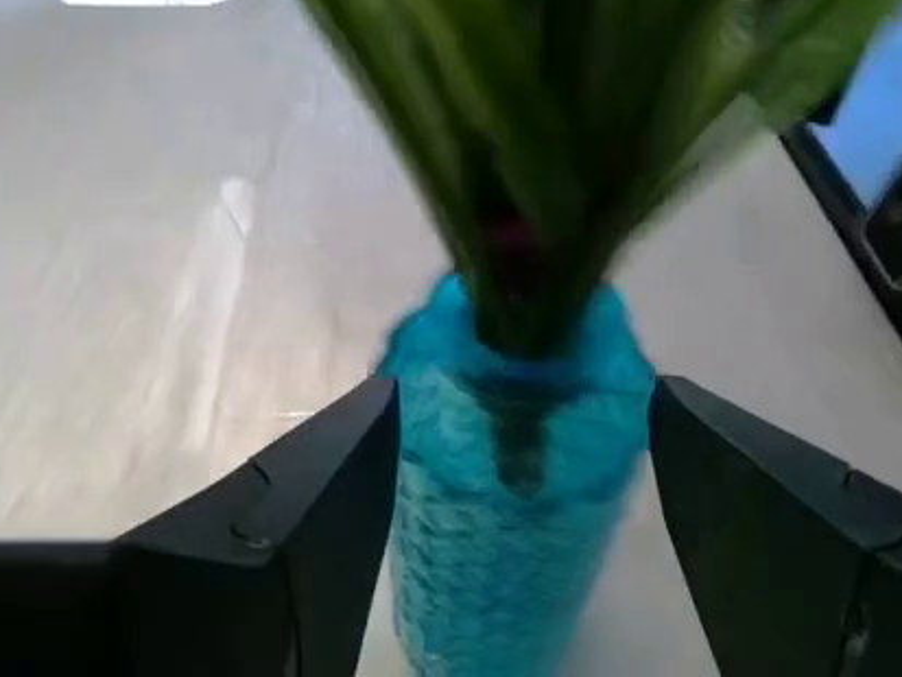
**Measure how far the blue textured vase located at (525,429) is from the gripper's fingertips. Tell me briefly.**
The blue textured vase located at (525,429) lies roughly 5 mm from the fingertips.

